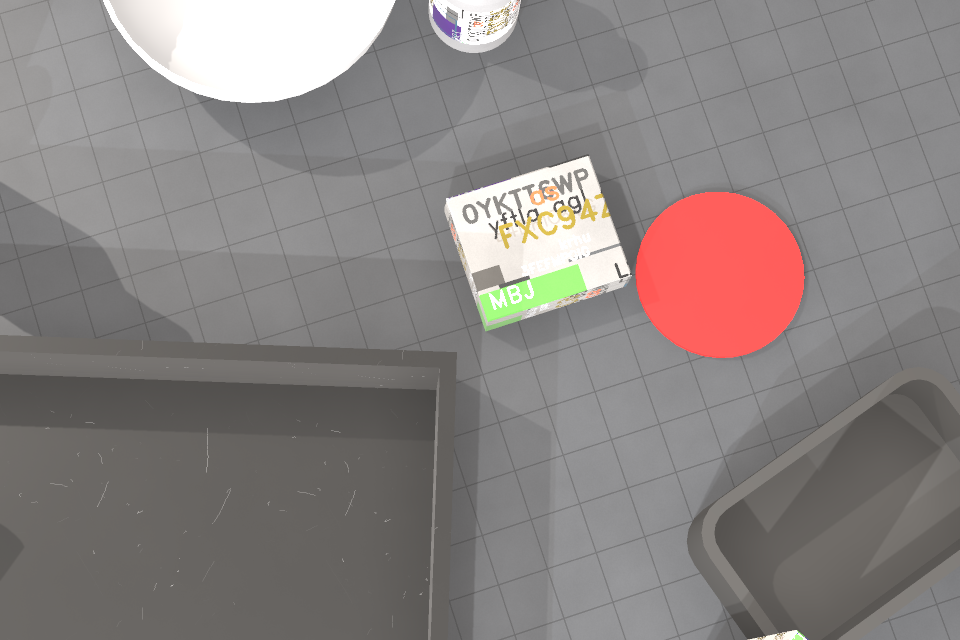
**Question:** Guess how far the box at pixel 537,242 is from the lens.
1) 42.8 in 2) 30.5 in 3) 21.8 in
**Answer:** 1

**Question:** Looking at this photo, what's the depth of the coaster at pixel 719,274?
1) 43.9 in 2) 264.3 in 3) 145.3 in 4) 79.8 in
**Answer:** 1

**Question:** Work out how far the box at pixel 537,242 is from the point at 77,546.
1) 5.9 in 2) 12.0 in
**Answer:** 2

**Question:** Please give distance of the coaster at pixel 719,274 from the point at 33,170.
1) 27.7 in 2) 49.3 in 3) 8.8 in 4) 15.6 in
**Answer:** 4

